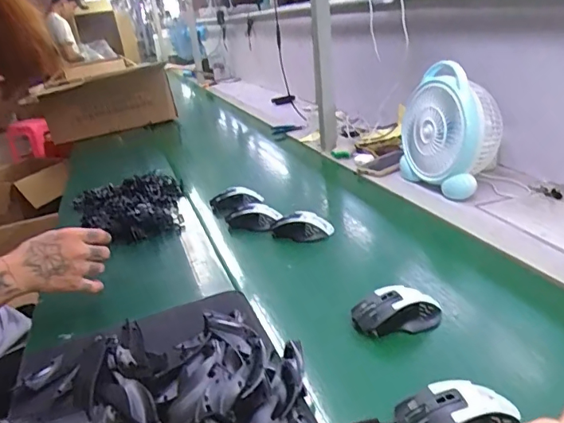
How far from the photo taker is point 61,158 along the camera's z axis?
106.30 inches

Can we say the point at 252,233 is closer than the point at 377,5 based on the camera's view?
Yes

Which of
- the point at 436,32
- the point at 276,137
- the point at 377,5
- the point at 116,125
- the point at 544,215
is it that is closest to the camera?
the point at 544,215

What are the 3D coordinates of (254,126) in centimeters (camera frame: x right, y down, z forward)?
(-14.1, -43.4, 248.4)

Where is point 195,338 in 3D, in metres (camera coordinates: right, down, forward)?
(-0.106, 0.157, 0.598)

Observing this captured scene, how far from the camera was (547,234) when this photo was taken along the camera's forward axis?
83.9 centimetres

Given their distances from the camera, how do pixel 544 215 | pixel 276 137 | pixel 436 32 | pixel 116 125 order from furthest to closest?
pixel 116 125
pixel 276 137
pixel 436 32
pixel 544 215

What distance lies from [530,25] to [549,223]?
43.9cm

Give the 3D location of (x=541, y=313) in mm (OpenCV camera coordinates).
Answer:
(503, 199, 943)

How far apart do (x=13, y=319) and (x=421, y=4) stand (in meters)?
1.132

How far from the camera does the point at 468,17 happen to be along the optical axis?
113.1 centimetres

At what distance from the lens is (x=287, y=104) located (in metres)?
2.316

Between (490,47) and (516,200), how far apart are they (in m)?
0.392

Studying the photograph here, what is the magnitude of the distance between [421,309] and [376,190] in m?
0.623

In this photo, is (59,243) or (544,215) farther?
(544,215)

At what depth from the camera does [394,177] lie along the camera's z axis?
117.5 cm

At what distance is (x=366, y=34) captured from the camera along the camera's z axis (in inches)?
58.94

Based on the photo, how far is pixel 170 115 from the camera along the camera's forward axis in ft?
6.952

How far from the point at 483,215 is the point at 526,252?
0.642 feet

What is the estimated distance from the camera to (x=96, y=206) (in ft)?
3.855

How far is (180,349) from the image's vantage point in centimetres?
58.6

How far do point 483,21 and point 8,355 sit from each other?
3.876 ft
